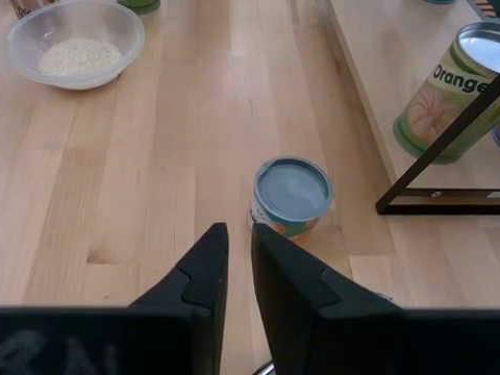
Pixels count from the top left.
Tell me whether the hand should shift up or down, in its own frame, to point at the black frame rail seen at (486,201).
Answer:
It's down.
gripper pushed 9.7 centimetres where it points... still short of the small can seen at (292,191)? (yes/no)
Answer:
yes
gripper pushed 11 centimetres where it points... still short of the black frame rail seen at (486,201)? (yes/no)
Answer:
yes
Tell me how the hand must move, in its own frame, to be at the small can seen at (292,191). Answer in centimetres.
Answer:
It's 6.1 centimetres right, 4.7 centimetres down and 17.1 centimetres forward in the gripper's frame.
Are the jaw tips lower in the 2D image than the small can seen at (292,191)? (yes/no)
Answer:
Yes.
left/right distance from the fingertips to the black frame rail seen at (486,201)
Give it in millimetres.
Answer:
257 millimetres right or so.
